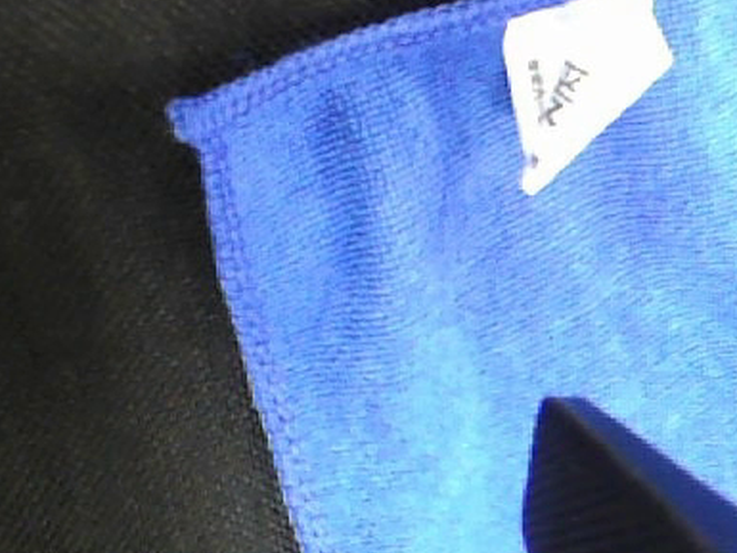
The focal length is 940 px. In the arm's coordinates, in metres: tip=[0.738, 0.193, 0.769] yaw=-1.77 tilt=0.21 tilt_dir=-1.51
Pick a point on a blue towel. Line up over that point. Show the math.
Blue towel: at (414, 299)
Where the gripper would land: (203, 339)
Offset right in the image: about 0.038 m
Offset up in the image: about 0.005 m
Image right, in the arm's axes = (cos(yaw), sin(yaw)) = (cos(-1.77), sin(-1.77)) = (-0.198, -0.980)
Image up, in the arm's axes = (-sin(yaw), cos(yaw)) = (0.980, -0.198)
Move = offset right * image right + offset up * image up = 0.038 * (-0.198, -0.980) + 0.005 * (0.980, -0.198) = (-0.003, -0.038) m
Target = tip + move = (0.738, 0.193) + (-0.003, -0.038) = (0.735, 0.155) m
Distance to move = sqrt((-0.003)^2 + (-0.038)^2) = 0.038 m
Lined up already (within 0.02 m)? 0.038 >= 0.02, so no
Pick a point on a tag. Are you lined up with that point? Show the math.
Tag: at (584, 58)
Where the gripper would land: (203, 339)
Offset right in the image: about 0.064 m
Offset up in the image: about 0.046 m
Image right, in the arm's axes = (cos(yaw), sin(yaw)) = (cos(-1.77), sin(-1.77)) = (-0.198, -0.980)
Image up, in the arm's axes = (-sin(yaw), cos(yaw)) = (0.980, -0.198)
Move = offset right * image right + offset up * image up = 0.064 * (-0.198, -0.980) + 0.046 * (0.980, -0.198) = (0.032, -0.072) m
Target = tip + move = (0.738, 0.193) + (0.032, -0.072) = (0.770, 0.121) m
Distance to move = sqrt(0.032^2 + (-0.072)^2) = 0.079 m
Lined up (within 0.02 m)? 0.079 >= 0.02, so no
